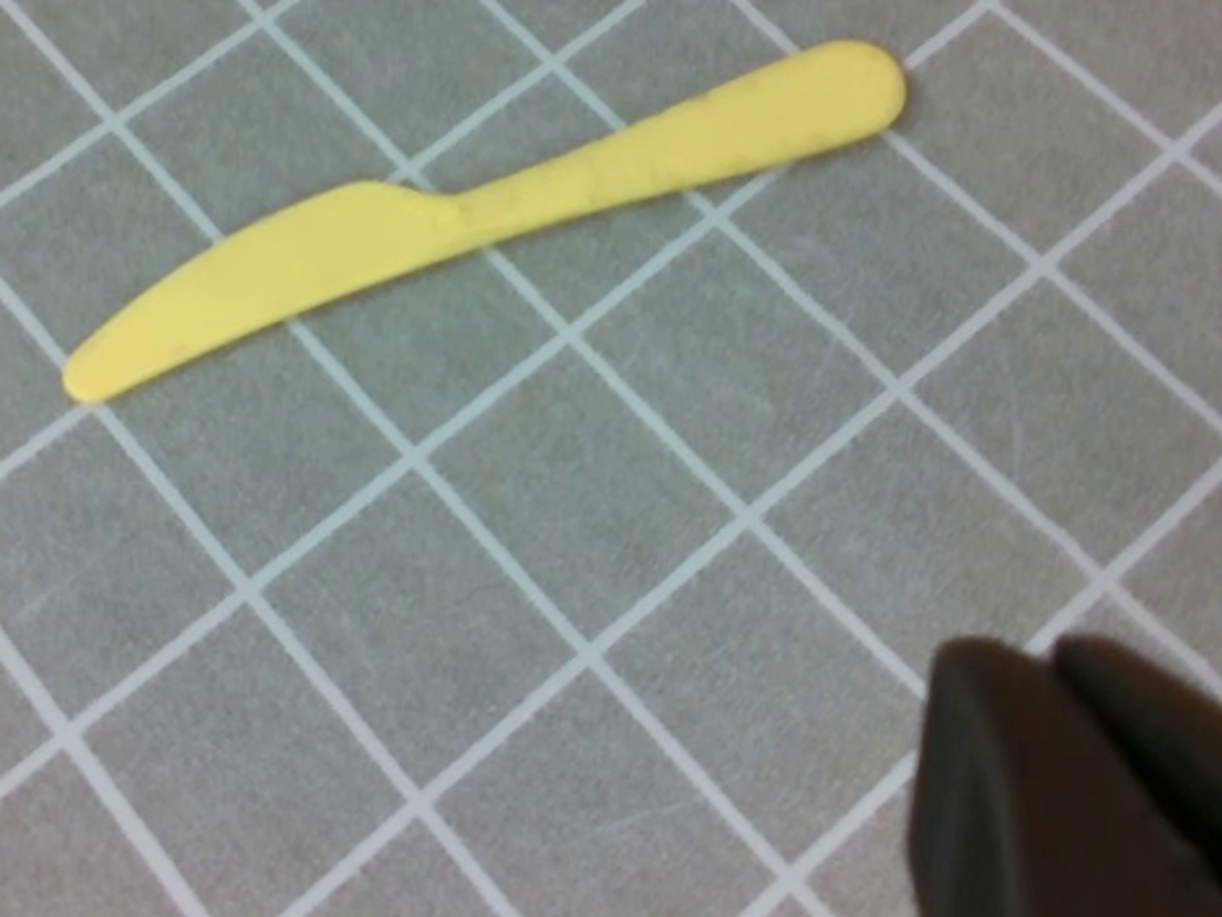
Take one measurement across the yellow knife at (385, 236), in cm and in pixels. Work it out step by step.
True span ≈ 17.3 cm
Edge pixels: (85, 340), (893, 62)
Apparent span = sqrt((893 - 85)^2 + (340 - 62)^2) = 854 px
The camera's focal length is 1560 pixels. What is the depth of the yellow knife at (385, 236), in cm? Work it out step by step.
Distance from the camera = focal length * true span / apparent span = 1560 * 17.3 / 854 = 31.6 cm
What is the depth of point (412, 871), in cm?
26.9
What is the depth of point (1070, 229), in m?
0.31
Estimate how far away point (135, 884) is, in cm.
26.9
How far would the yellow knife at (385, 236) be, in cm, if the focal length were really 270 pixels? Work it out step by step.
Distance from the camera = focal length * true span / apparent span = 270 * 17.3 / 854 = 5.5 cm
